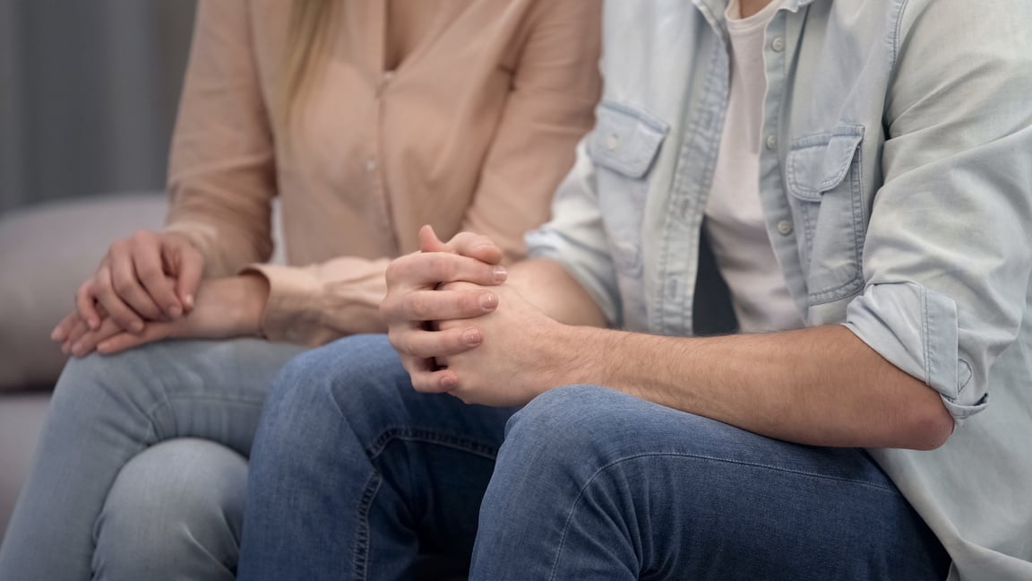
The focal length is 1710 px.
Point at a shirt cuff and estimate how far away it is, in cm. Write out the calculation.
Position in the image: (918, 340)
Endpoints: (867, 288), (984, 407)
Size in the image = sqrt((984 - 867)^2 + (407 - 288)^2) = 167 px
Actual size: about 12.0 cm
Depth = focal length * actual size / size in the image = 1710 * 12.0 / 167 = 122.9 cm
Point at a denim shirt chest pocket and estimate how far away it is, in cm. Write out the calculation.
Position in the image: (828, 210)
Endpoints: (826, 134), (832, 299)
Size in the image = sqrt((832 - 826)^2 + (299 - 134)^2) = 165 px
Actual size: about 13.0 cm
Depth = focal length * actual size / size in the image = 1710 * 13.0 / 165 = 134.7 cm
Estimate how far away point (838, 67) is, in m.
1.35
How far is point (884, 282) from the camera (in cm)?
125.3
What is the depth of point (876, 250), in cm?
127.2
